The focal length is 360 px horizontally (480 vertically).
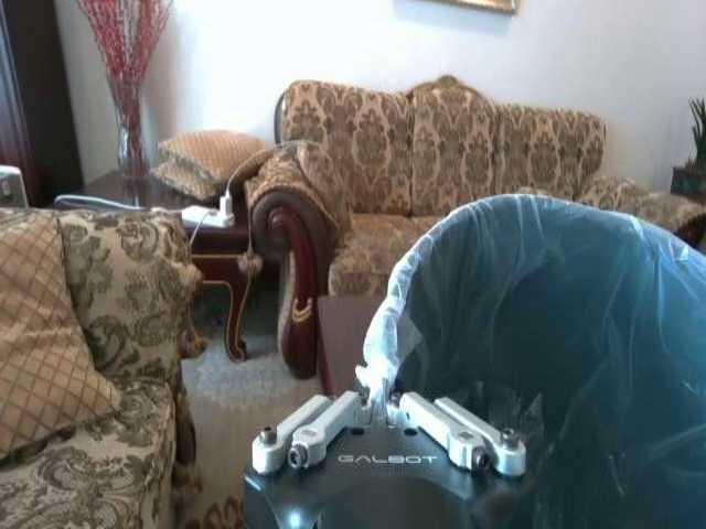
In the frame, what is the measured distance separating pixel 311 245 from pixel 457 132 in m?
1.119

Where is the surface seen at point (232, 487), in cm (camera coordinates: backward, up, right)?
(-119.3, -54.7, -42.1)

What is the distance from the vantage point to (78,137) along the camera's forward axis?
2031mm

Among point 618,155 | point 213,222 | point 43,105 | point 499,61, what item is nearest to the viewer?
point 213,222

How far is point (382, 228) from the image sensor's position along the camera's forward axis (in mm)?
1812

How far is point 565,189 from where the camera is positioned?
2.252 m

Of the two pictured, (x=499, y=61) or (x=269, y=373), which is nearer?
(x=269, y=373)

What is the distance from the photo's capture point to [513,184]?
218.1cm

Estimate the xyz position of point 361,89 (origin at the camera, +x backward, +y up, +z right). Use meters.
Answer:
(-2.015, 0.757, 0.017)

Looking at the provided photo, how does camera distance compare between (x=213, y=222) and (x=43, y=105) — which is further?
(x=43, y=105)

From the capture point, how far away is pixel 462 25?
7.419ft

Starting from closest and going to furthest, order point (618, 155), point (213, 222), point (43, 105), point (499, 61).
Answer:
1. point (213, 222)
2. point (43, 105)
3. point (499, 61)
4. point (618, 155)

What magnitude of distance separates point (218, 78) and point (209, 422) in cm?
147.3

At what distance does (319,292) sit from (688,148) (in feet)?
10.104

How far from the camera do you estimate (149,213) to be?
997 mm

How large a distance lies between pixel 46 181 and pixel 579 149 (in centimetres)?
299.4

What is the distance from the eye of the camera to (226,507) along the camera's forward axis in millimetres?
1149

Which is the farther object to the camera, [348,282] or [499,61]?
[499,61]

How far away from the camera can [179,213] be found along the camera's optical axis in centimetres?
154.1

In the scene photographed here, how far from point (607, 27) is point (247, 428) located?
2891mm

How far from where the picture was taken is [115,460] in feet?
2.162

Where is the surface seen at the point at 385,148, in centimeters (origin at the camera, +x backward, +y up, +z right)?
(-203.9, 51.6, 15.5)

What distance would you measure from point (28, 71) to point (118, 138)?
44.9 centimetres
